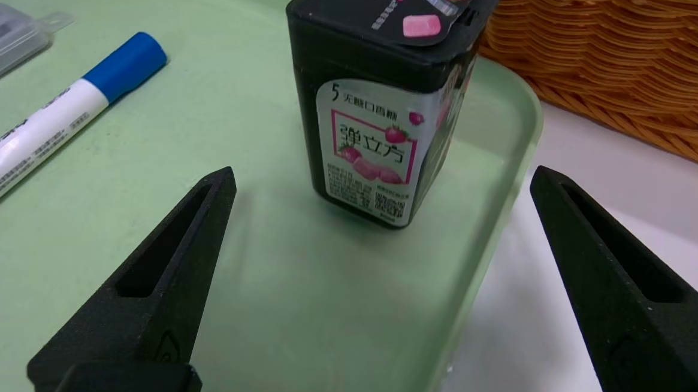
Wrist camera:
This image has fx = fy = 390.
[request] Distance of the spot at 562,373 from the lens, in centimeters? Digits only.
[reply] 12
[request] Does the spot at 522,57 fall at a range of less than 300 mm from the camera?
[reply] Yes
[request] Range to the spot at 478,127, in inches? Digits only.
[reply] 7
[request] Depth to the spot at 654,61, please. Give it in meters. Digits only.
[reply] 0.14
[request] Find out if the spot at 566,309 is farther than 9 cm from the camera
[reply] Yes
